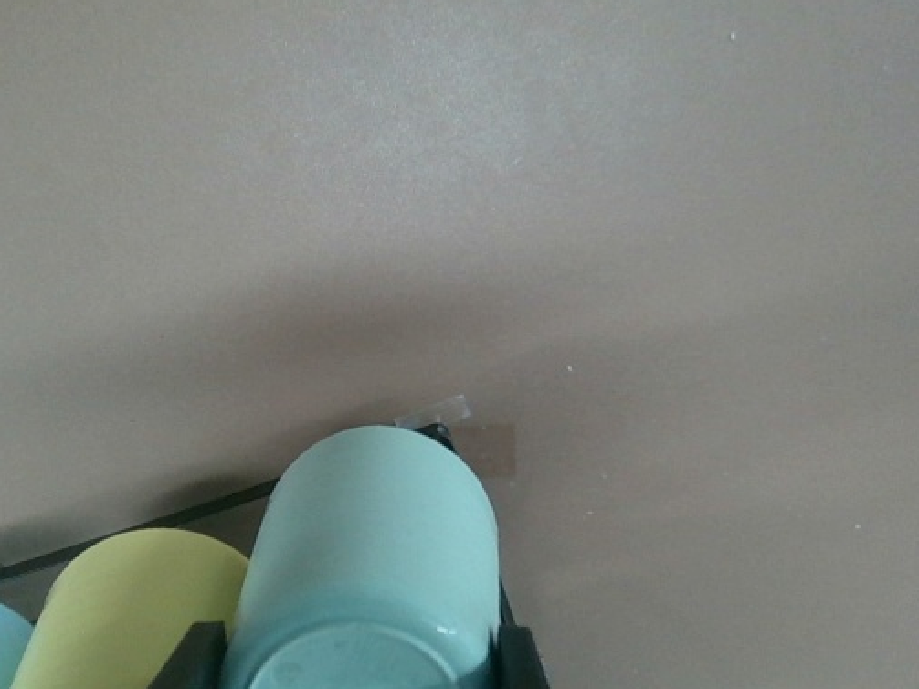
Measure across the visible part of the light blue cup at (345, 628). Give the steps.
Actual span ≈ 5.1 cm
Endpoints: (237, 624), (494, 634)
Apparent span = sqrt((494 - 237)^2 + (634 - 624)^2) = 257 px
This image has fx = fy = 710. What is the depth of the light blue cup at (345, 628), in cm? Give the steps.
Distance from the camera = focal length * actual span / apparent span = 710 * 5.1 / 257 = 14.1 cm
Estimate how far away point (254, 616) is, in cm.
13.8
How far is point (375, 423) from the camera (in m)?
0.29
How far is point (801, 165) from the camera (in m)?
0.27
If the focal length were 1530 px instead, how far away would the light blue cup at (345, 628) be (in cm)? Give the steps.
Distance from the camera = focal length * actual span / apparent span = 1530 * 5.1 / 257 = 30.4 cm
